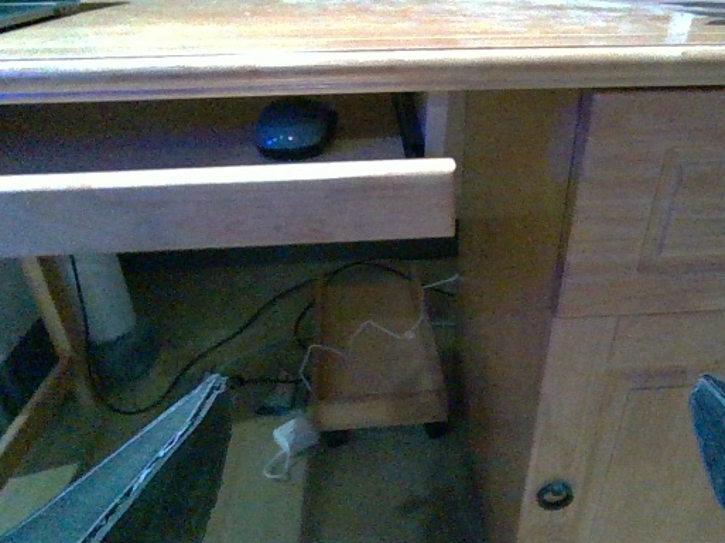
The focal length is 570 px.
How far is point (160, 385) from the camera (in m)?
1.245
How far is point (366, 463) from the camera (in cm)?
104.6
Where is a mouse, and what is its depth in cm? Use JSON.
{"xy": [294, 129], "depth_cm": 37.2}
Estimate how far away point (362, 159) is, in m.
0.372
